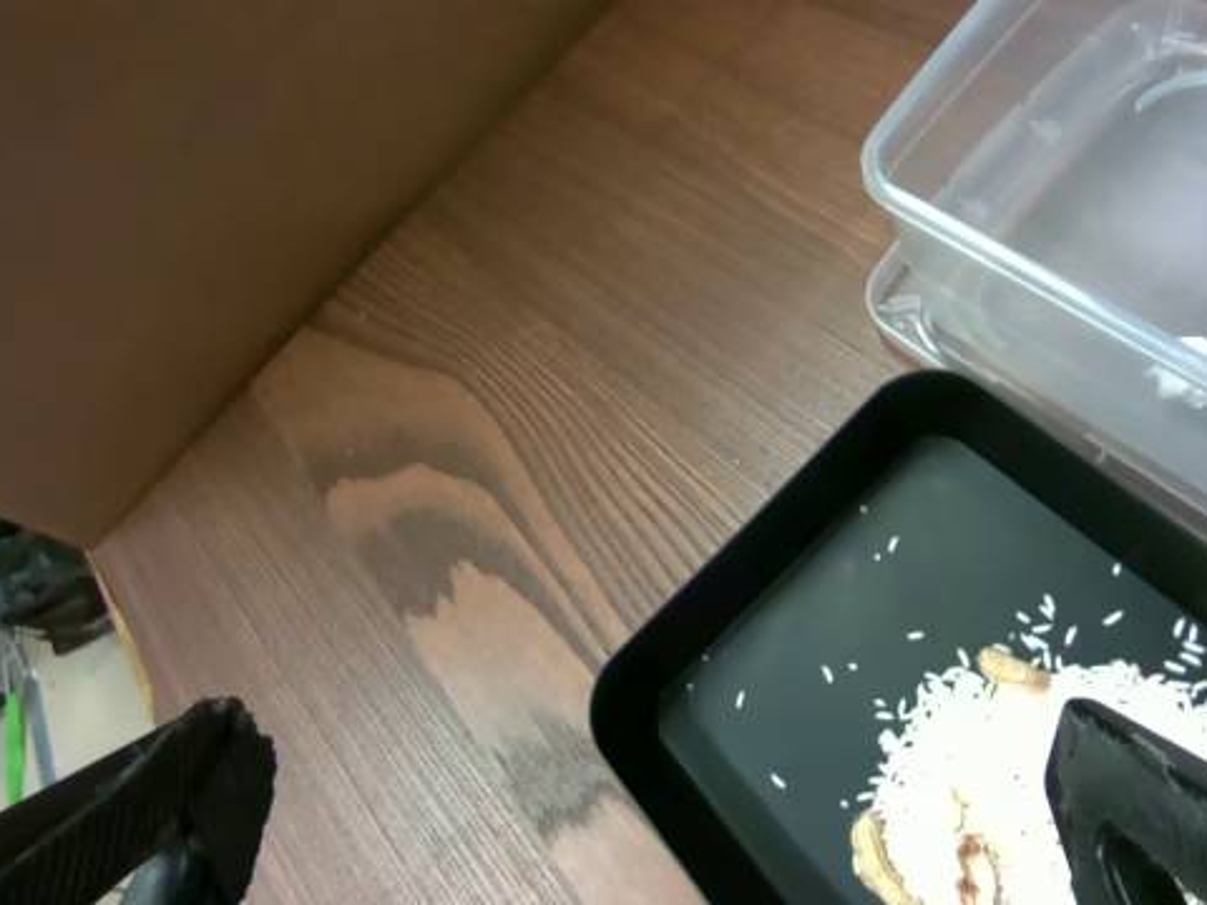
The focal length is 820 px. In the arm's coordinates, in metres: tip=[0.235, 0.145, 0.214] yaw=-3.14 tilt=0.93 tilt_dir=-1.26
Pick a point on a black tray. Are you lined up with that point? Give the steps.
Black tray: at (941, 476)
Going straight down, the gripper lands at: (890, 793)
Error right in the picture ≈ 0.031 m
Error up in the picture ≈ 0.115 m
Picture right, in the arm's axes = (cos(yaw), sin(yaw)) = (cos(-3.14), sin(-3.14)) = (-1.000, -0.002)
Picture up, in the arm's axes = (-sin(yaw), cos(yaw)) = (0.002, -1.000)
Move = error right * picture right + error up * picture up = 0.031 * (-1.000, -0.002) + 0.115 * (0.002, -1.000) = (-0.031, -0.115) m
Target = tip + move = (0.235, 0.145) + (-0.031, -0.115) = (0.204, 0.030) m
Distance to move = sqrt((-0.031)^2 + (-0.115)^2) = 0.119 m
Lined up (within 0.02 m)? 0.119 >= 0.02, so no
